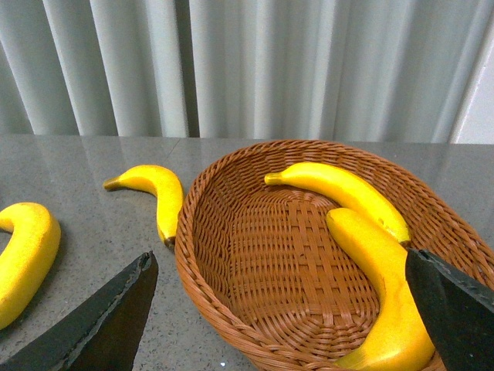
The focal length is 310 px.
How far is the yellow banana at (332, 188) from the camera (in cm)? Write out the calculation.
Actual span ≈ 15.8 cm
Opposite edges: (286, 168), (404, 219)
Span in the image = √((404 − 286)² + (219 − 168)²) = 129 px
Distance from the camera = focal length × actual span ÷ span in the image = 310 × 15.8 ÷ 129 = 38.0 cm
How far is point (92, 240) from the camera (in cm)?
35.1
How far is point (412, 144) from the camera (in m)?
0.62
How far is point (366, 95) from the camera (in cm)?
61.9
